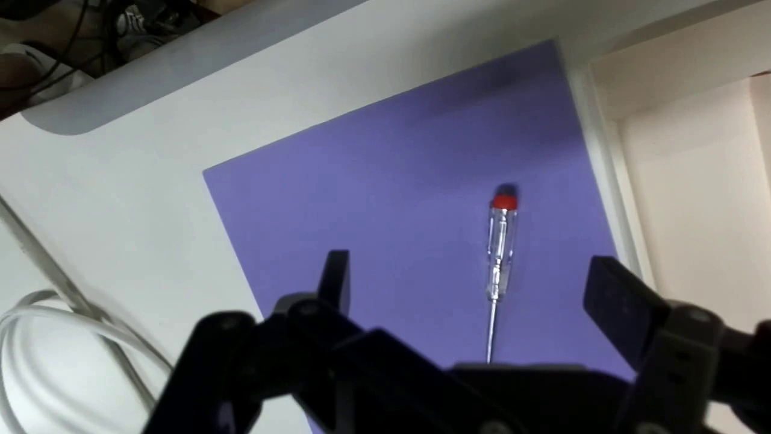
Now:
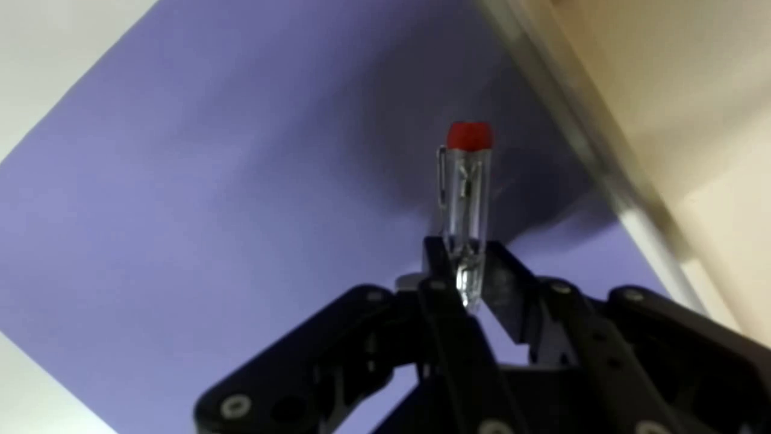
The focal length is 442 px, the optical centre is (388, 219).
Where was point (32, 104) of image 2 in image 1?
[319, 114]
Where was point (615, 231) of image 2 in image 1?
hidden
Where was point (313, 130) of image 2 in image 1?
[471, 182]
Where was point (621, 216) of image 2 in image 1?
hidden
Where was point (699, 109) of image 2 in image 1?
[689, 242]
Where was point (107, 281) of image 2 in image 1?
[309, 225]
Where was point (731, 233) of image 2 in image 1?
hidden
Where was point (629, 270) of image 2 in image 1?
hidden
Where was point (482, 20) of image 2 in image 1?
[587, 157]
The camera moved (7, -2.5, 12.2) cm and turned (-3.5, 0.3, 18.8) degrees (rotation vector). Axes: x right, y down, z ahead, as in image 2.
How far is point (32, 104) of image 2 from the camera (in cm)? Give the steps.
In image 1: (319, 114)
Lens distortion: small
Corrected for the turn = (319, 114) rotated by (3.5, -0.3, -18.8) degrees = (281, 114)
Parallax in x = 281 - 32 = 249 px
Pixels from centre = 281 - 388 = -107 px
Depth = (focal length * move right - pixels from centre * move ahead) / parallax = (442 * 7 - (-107) * 12.2) / 249 = (3094 - (-1305.4)) / 249 = 4399.4 / 249 = 17.7 cm
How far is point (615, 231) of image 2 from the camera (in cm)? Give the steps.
In image 1: hidden, so can't triangulate
Depth ≈ 17.9 cm
